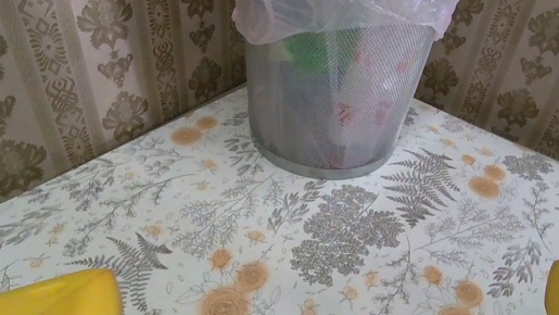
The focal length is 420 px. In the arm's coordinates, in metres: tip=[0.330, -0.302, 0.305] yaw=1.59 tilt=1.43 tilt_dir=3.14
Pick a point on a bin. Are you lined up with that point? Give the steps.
Bin: at (329, 98)
Going straight down, the gripper lands: below the picture
Gap right in the picture ≈ 0.021 m
Gap up in the picture ≈ 0.348 m
Picture right, in the arm's axes = (cos(yaw), sin(yaw)) = (cos(1.59), sin(1.59)) = (-0.019, 1.000)
Picture up, in the arm's axes = (-sin(yaw), cos(yaw)) = (-1.000, -0.019)
Move = gap right × picture right + gap up × picture up = 0.021 × (-0.019, 1.000) + 0.348 × (-1.000, -0.019) = (-0.348, 0.014) m
New position = tip + move = (0.330, -0.302) + (-0.348, 0.014) = (-0.018, -0.288) m
Distance to move = √((-0.348)² + 0.014²) = 0.348 m
Lined up (within 0.02 m)? 0.348 ≥ 0.02, so no
